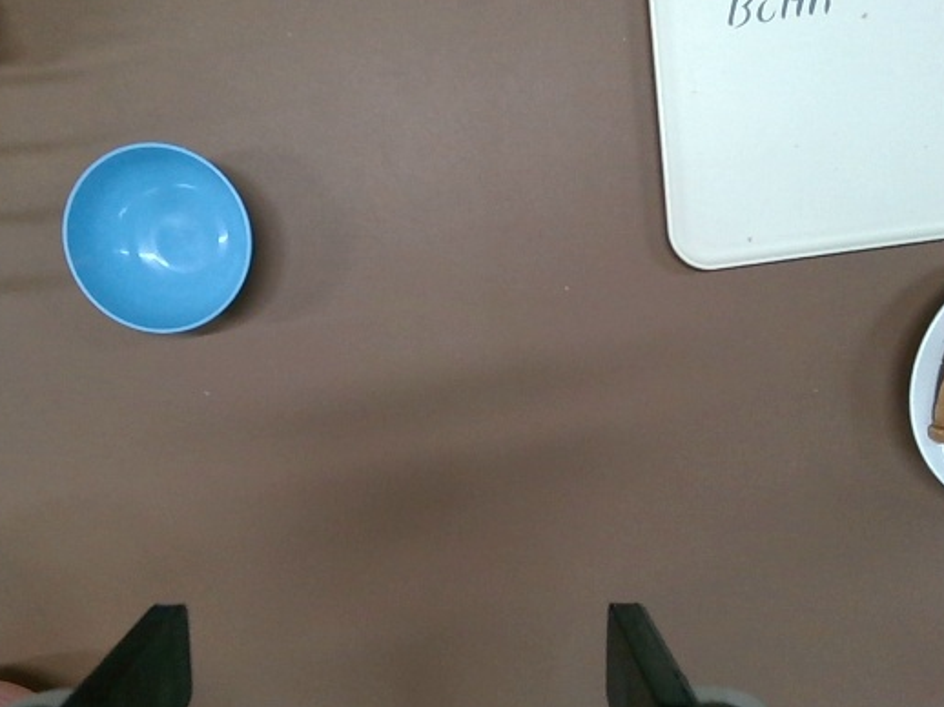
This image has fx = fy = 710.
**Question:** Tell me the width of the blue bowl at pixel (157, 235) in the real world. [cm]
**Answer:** 12.9 centimeters

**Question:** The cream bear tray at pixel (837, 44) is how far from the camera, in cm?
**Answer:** 52.9 centimeters

